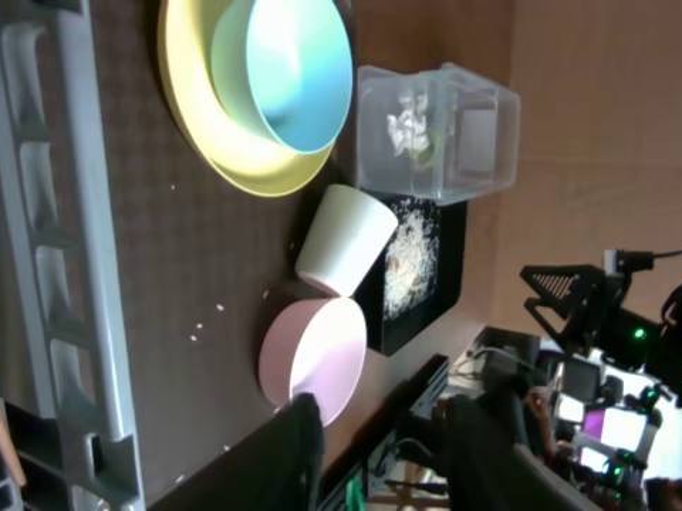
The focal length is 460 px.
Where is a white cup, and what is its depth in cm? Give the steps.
Pixel: (355, 222)
Opposite edges: (321, 288), (367, 195)
Span in the image = √((367 − 321)² + (288 − 195)²) = 104 px
Physical span ≈ 9.3 cm
Depth = focal length × physical span ÷ span in the image = 460 × 9.3 ÷ 104 = 41.1 cm
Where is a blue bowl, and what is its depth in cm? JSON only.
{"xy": [280, 51], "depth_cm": 34.4}
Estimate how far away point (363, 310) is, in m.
0.54
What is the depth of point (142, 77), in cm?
27.5
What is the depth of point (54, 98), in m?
0.16
